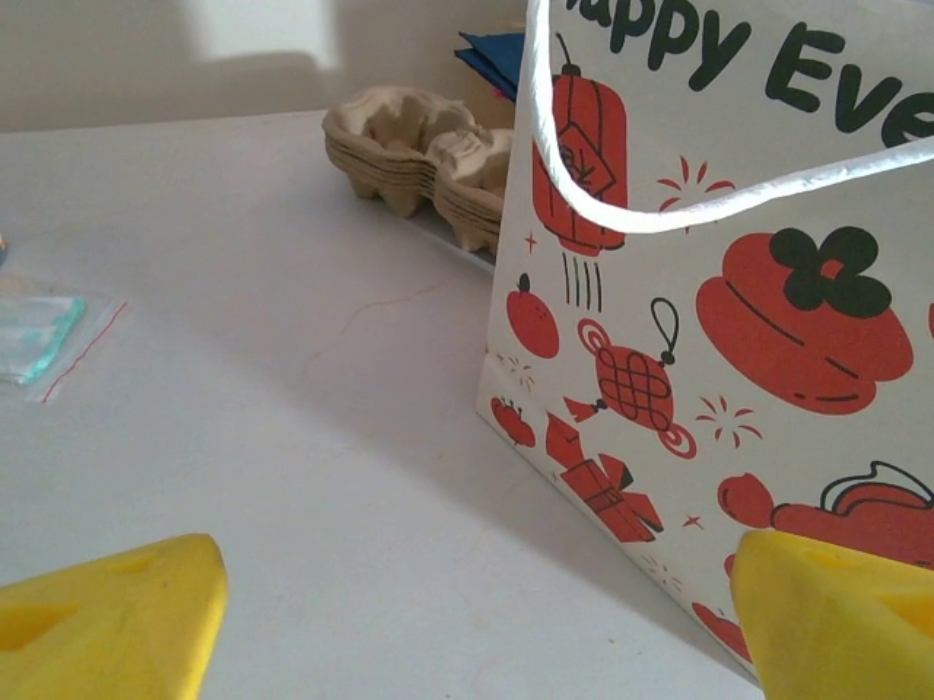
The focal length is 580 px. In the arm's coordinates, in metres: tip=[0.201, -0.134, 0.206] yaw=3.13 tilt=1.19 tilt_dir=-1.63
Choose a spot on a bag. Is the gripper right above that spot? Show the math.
Bag: pixel (718, 375)
Spot straight below the gripper: below the image
Gap right in the image ≈ 0.086 m
Gap up in the image ≈ 0.084 m
Image right, in the arm's axes = (cos(yaw), sin(yaw)) = (cos(3.13), sin(3.13)) = (-1.000, 0.012)
Image up, in the arm's axes = (-sin(yaw), cos(yaw)) = (-0.012, -1.000)
Move = gap right × image right + gap up × image up = 0.086 × (-1.000, 0.012) + 0.084 × (-0.012, -1.000) = (-0.087, -0.083) m
Target = tip + move = (0.201, -0.134) + (-0.087, -0.083) = (0.114, -0.217) m
Distance to move = √((-0.087)² + (-0.083)²) = 0.120 m
Lined up (within 0.02 m)? 0.120 ≥ 0.02, so no
